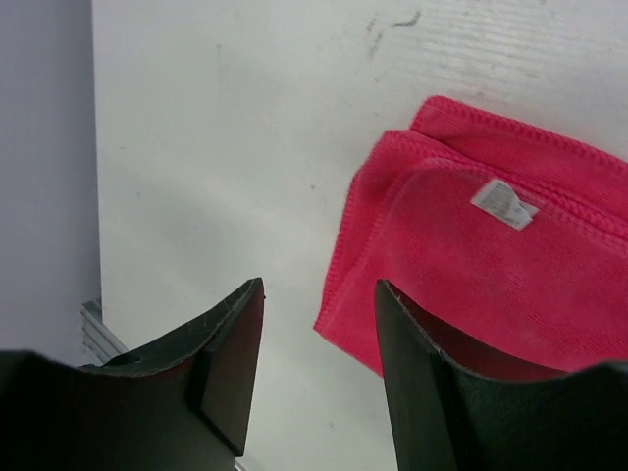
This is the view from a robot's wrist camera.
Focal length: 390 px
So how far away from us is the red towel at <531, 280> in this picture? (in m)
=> 0.179
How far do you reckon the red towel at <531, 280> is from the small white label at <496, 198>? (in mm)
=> 44
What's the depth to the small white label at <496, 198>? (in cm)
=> 16.7
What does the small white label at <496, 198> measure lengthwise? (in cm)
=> 2.5
